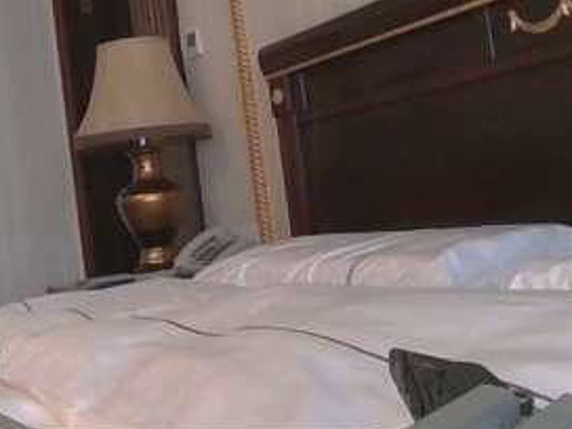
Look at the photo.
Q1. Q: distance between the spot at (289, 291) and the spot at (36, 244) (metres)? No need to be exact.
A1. I'd say 2.88 m.

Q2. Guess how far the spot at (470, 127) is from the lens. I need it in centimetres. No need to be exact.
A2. Its depth is about 172 cm.

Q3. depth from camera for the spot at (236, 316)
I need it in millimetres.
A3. Maybe 891 mm.

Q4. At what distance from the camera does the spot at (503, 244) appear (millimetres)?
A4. Approximately 1422 mm.

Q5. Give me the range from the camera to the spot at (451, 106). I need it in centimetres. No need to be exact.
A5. The camera is 174 cm from the spot at (451, 106).

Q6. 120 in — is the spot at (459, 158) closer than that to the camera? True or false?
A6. True.

